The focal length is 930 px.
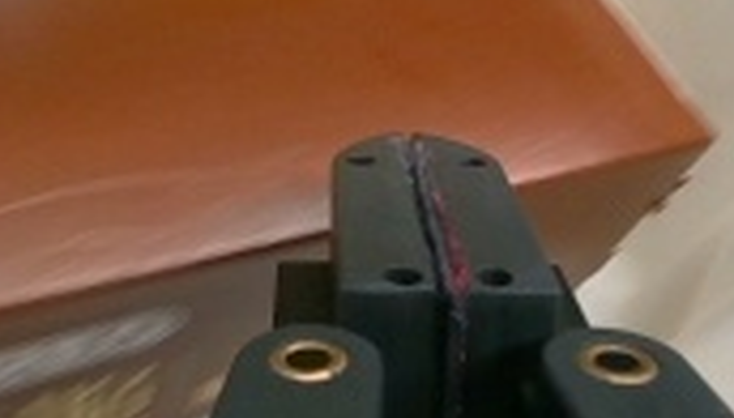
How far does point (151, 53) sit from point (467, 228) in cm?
4.7

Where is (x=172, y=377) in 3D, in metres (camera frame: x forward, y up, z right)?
(0.114, -0.021, -0.024)

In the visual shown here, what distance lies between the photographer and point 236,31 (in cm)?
10.9

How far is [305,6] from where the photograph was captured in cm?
11.8

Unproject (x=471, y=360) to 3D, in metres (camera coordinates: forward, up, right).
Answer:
(0.078, -0.012, 0.009)

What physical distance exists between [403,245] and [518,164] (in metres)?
0.034

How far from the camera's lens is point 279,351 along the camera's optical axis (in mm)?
71

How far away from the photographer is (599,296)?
0.611 feet

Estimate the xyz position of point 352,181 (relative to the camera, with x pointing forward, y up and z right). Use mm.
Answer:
(94, 3, -2)

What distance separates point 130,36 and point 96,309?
44 mm

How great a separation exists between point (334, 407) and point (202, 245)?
0.100 feet

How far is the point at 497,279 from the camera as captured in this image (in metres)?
0.081

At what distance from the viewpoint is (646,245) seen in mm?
186

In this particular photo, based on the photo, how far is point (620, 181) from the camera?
0.426 feet

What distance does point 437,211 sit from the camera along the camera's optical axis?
0.295 ft

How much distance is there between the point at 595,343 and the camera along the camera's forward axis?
75 mm
